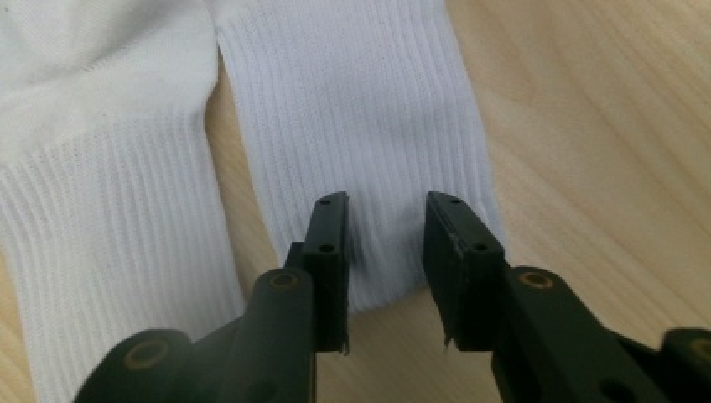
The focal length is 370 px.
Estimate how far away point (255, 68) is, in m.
0.116
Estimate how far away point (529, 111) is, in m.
0.114
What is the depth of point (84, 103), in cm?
11.8
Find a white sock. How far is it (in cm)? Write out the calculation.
Location: (361, 121)
Opposite edges: (251, 164), (475, 107)
Size in pixels = √((475 - 251)² + (164 - 107)²) = 231 px
True size ≈ 7.3 cm
Depth = focal length × true size / size in pixels = 370 × 7.3 / 231 = 11.7 cm
